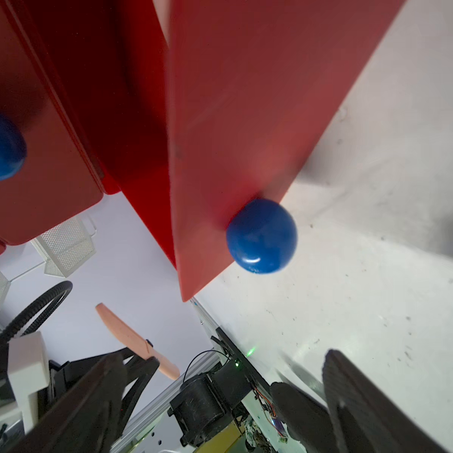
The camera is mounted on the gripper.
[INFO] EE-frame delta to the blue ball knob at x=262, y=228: right 0.016 m, up 0.041 m, forward 0.025 m
